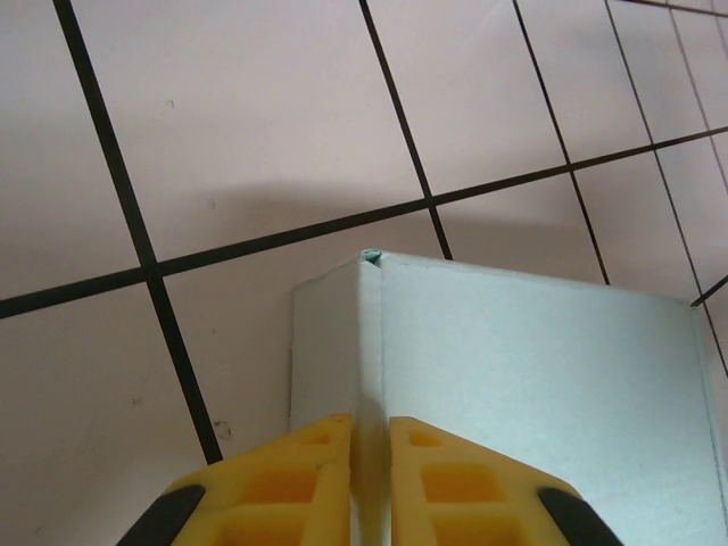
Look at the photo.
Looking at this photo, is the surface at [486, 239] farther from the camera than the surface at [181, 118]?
Yes
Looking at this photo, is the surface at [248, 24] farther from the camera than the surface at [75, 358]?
Yes
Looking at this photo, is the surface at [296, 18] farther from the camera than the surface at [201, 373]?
Yes
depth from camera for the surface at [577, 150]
~23.1 centimeters
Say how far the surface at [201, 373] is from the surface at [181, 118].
~7.0 centimeters
